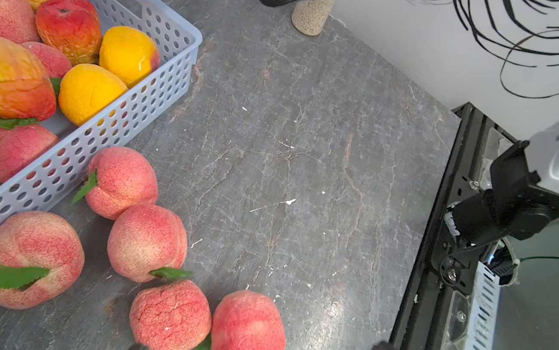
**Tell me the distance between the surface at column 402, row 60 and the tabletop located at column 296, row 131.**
approximately 0.375 m

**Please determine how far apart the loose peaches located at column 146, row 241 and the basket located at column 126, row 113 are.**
approximately 0.144 m

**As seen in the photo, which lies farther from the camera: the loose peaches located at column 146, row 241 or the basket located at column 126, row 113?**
the basket

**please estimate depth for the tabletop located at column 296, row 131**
approximately 0.452 m

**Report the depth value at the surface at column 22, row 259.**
approximately 0.204 m

